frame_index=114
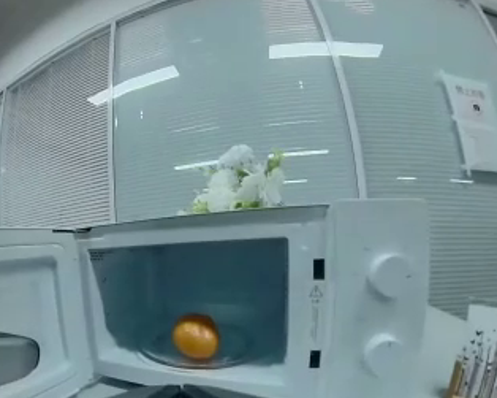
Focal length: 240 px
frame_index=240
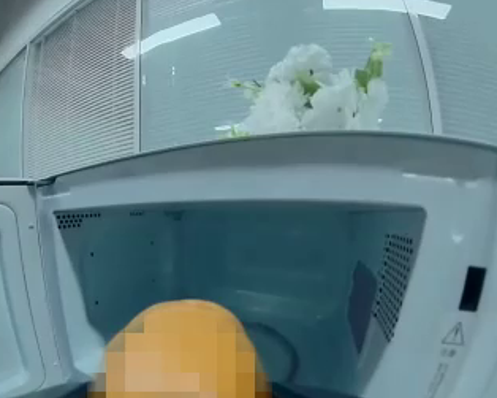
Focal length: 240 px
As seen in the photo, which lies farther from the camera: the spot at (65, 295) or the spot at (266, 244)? The spot at (266, 244)
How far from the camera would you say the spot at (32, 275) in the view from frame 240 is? 15.4cm
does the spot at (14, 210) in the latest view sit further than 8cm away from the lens Yes
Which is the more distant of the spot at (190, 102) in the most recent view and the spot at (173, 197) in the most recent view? The spot at (190, 102) in the most recent view
